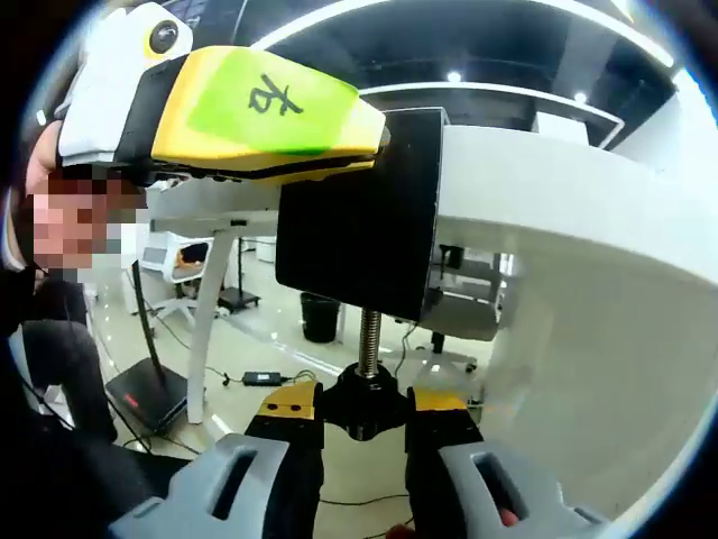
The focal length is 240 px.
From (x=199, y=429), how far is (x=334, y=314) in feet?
3.453

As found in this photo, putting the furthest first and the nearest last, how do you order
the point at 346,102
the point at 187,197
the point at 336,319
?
the point at 336,319 > the point at 187,197 > the point at 346,102

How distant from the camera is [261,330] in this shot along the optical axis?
1.459 m

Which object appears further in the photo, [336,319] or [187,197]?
[336,319]

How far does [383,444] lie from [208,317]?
719 millimetres

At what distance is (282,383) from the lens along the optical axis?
3.177ft

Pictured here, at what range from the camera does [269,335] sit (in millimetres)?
1423

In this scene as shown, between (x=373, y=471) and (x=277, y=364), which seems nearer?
(x=373, y=471)

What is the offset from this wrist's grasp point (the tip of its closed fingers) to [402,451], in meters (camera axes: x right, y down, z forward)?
(0.104, 0.582, 0.520)

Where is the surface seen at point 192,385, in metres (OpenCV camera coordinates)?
(-0.586, 0.383, 0.554)

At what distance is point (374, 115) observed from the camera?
41 mm

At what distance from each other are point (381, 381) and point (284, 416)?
0.041 metres

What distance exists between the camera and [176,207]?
0.131 metres

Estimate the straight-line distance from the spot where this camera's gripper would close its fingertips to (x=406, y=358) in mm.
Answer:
1213

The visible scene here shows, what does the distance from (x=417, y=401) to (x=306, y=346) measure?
1.405 m

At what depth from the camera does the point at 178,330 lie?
1150 mm

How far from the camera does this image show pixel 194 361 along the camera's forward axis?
21.75 inches

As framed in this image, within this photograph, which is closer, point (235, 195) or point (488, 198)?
point (488, 198)

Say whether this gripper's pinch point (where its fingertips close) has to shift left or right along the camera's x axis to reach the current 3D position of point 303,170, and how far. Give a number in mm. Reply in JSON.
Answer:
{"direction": "left", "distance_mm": 28}

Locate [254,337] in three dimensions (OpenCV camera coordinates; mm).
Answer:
(-738, 433, 1355)

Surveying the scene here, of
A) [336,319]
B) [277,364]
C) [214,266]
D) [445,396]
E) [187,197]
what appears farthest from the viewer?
[336,319]

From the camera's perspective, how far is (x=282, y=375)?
1.029 metres

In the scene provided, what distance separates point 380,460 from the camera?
1.986 feet

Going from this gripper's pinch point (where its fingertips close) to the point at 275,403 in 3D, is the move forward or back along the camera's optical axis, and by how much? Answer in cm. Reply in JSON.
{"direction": "back", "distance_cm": 4.9}

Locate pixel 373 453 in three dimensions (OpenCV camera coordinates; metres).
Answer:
(0.013, 0.629, 0.639)

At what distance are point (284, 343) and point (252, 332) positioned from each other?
0.844 ft

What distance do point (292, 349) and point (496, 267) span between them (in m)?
1.213
